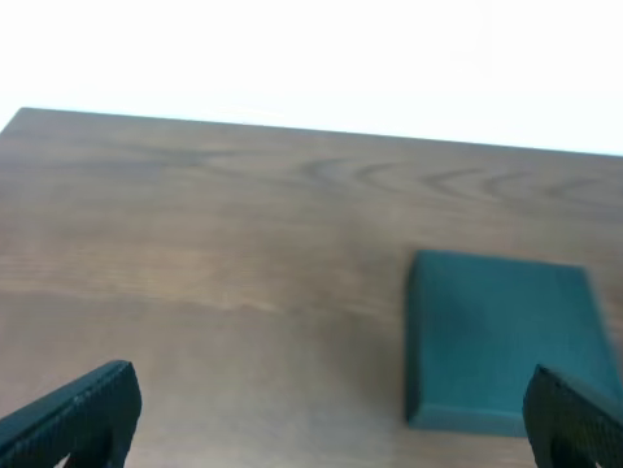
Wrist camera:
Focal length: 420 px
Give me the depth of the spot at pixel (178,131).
Approx. 28.6 inches
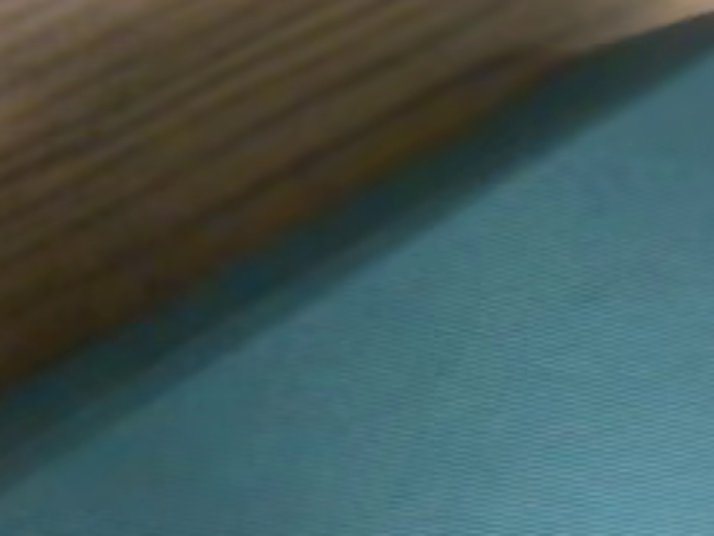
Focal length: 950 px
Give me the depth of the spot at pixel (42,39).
Approx. 8.8 inches
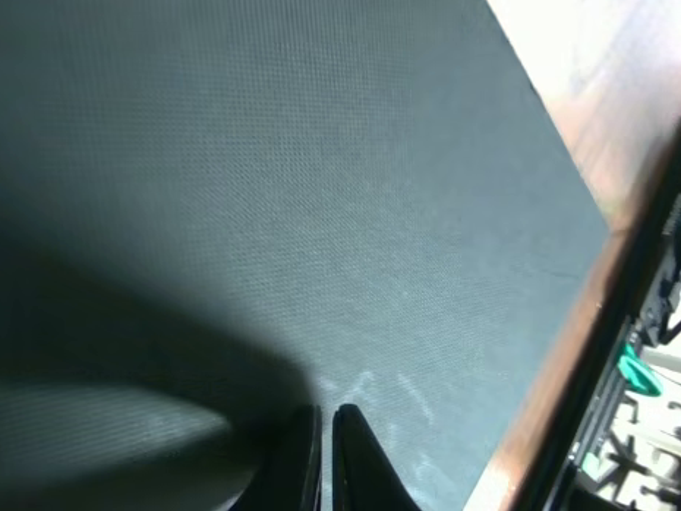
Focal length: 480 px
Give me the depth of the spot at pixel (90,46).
Approx. 2.7 inches
